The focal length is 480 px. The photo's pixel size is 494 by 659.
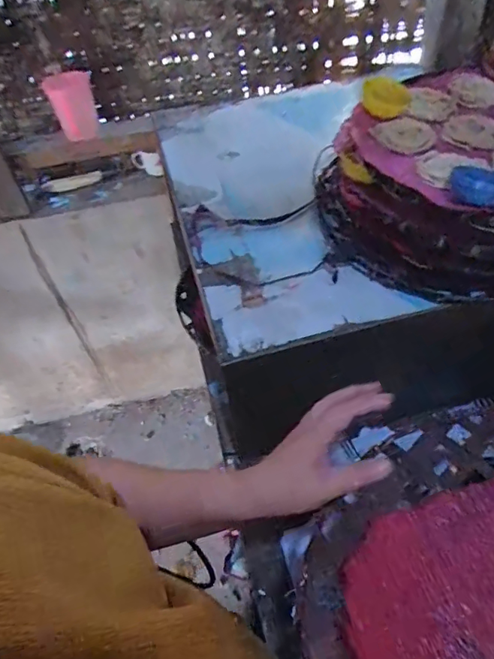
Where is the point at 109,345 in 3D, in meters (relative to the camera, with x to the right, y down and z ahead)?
(-0.392, 0.046, 1.361)

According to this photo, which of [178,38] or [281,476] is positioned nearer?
[281,476]

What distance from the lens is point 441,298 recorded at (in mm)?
511

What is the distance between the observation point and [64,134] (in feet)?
3.387

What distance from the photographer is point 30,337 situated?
1.263 m

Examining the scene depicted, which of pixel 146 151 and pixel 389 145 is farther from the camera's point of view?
pixel 146 151

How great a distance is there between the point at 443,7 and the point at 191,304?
79.2 cm

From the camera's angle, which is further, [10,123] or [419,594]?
[10,123]

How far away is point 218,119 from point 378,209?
16.05 inches

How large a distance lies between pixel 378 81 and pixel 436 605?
0.546 m

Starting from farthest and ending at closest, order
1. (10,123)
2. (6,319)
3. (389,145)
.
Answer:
1. (6,319)
2. (10,123)
3. (389,145)

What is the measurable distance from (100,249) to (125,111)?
0.314m

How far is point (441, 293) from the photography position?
20.12 inches

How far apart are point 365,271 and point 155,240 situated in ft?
2.303

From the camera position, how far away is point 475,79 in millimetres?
627

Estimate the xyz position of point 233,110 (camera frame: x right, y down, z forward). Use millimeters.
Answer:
(-23, -369, 802)

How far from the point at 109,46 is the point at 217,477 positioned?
0.973 metres

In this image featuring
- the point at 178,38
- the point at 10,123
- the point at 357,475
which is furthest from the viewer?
the point at 10,123

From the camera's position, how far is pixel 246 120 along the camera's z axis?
0.815m

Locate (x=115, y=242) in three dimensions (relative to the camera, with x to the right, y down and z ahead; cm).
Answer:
(-31.1, -20.6, 112.7)

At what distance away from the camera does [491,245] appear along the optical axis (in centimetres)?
46.1

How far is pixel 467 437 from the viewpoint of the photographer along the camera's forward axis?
45.8 cm

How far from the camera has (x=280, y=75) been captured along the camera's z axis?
3.386 feet
